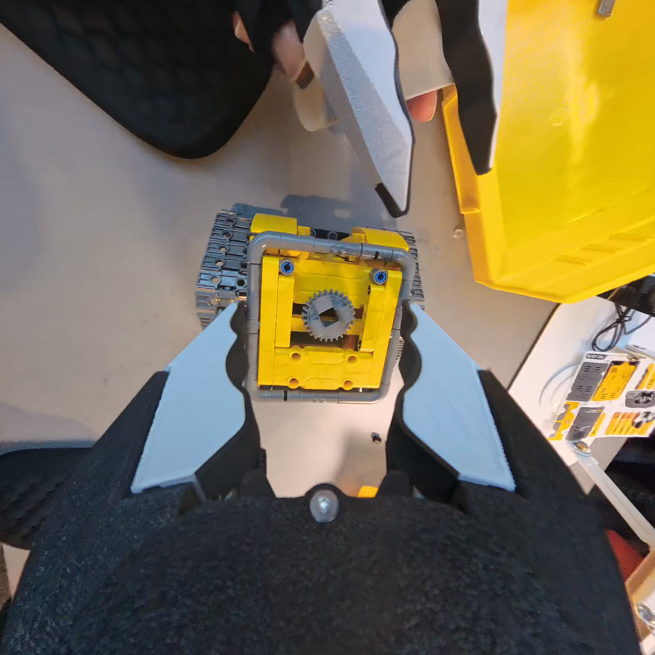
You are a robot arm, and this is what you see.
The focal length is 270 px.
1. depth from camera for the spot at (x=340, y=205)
9.3 inches
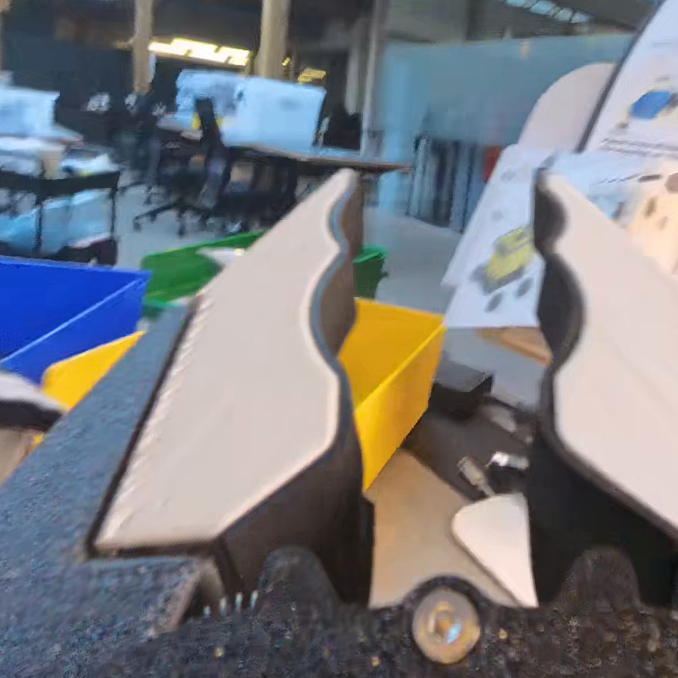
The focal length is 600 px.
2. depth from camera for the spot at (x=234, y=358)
3.5 inches
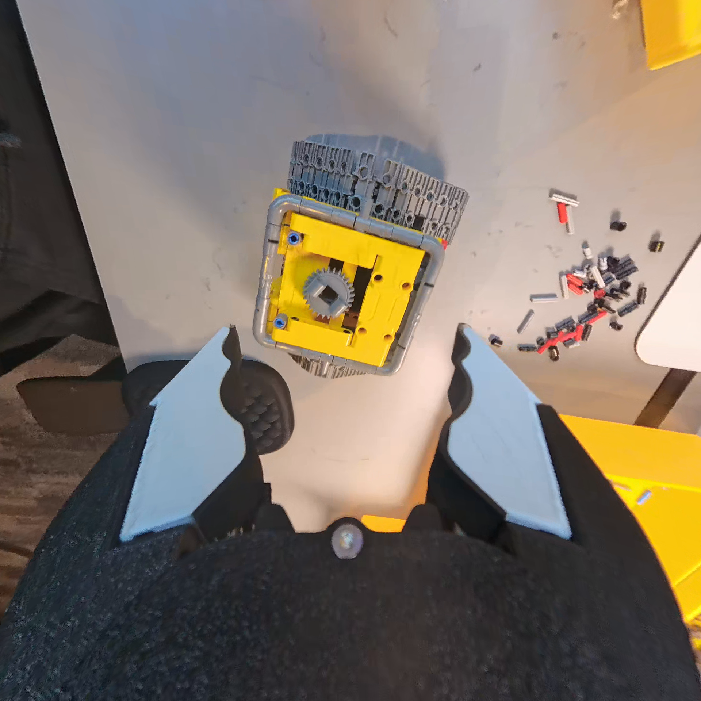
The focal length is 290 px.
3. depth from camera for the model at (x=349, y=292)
6.4 inches
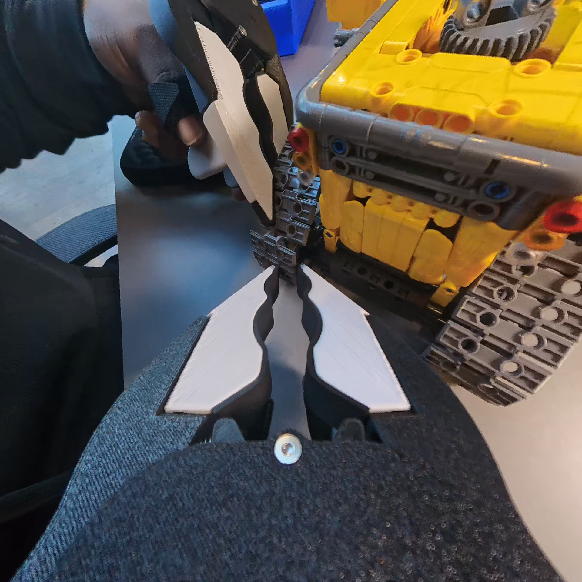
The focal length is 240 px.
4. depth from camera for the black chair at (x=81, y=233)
14.8 inches
